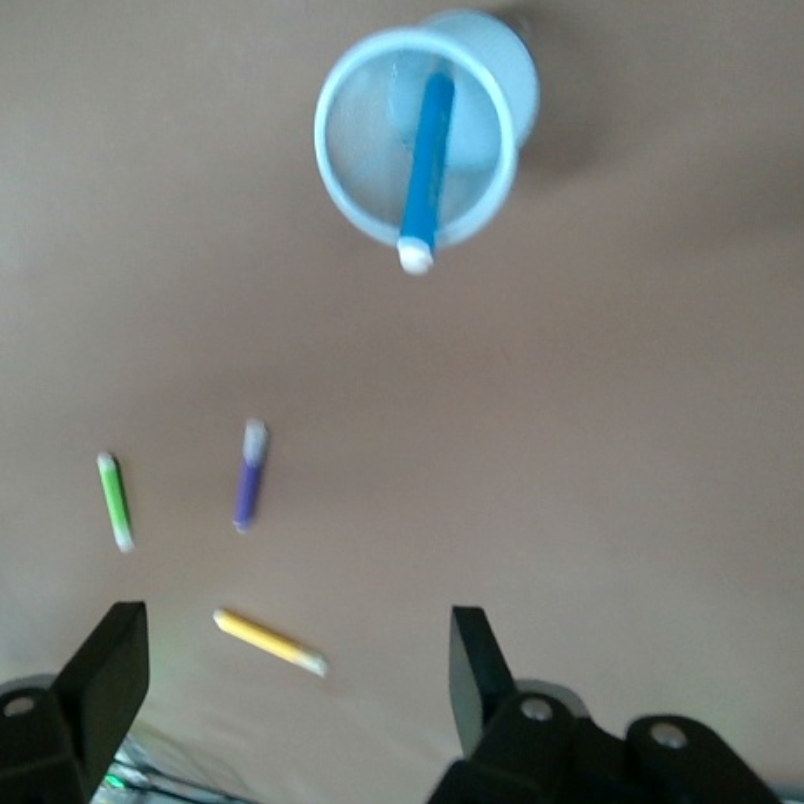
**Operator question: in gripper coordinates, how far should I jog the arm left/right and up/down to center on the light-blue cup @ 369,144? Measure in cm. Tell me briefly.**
It's 2.3 cm right and 16.2 cm up.

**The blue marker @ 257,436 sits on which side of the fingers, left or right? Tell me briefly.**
Going by the photo, left.

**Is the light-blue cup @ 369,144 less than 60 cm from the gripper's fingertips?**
yes

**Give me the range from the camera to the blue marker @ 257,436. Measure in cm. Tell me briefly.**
Its depth is about 57.1 cm.

